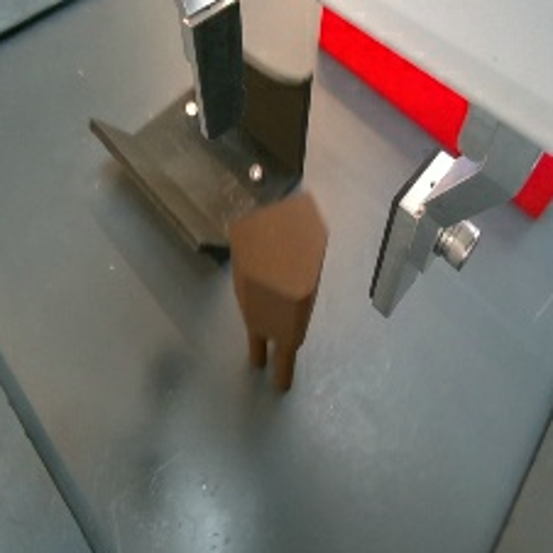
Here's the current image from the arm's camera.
**Question:** Which object has the greater depth, the point at (307,270) or the point at (524,243)?
**Answer:** The point at (524,243)

**Question:** depth of the point at (128,429)
A rough figure will do.
**Answer:** Approximately 23 centimeters

**Question:** What is the depth value of the point at (211,238)? A rough figure will do.
**Answer:** Approximately 25 centimeters

**Question:** Guess how far the point at (351,532) is from the lens. A rough figure will do.
**Answer:** Approximately 21 centimeters

**Question:** Next, the distance between the point at (351,532) and the point at (505,468). A rough figure will do.
**Answer:** Approximately 10 centimeters

**Question:** Camera distance of the point at (505,468)? A rough figure will do.
**Answer:** Approximately 22 centimeters

